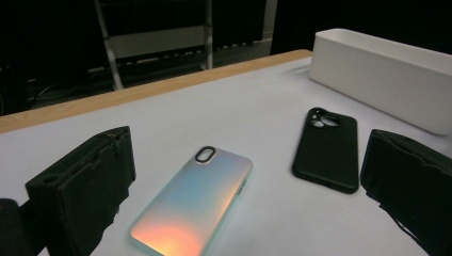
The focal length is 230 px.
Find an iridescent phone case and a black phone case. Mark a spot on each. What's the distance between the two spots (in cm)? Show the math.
Iridescent phone case: pixel (192, 205), depth ≈ 23.6 cm
Black phone case: pixel (325, 148), depth ≈ 30.9 cm
Offset in the image plane ≈ 17.6 cm
Depth offset = 30.9 - 23.6 = 7.3 cm
Straight-line distance = sqrt(offset in the image plane^2 + depth offset^2) = sqrt(17.6^2 + 7.3^2) = 19.1 cm
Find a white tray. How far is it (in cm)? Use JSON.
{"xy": [384, 80], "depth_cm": 38.0}
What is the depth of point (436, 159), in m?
0.07
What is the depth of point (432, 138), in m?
0.35
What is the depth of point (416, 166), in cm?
6.9
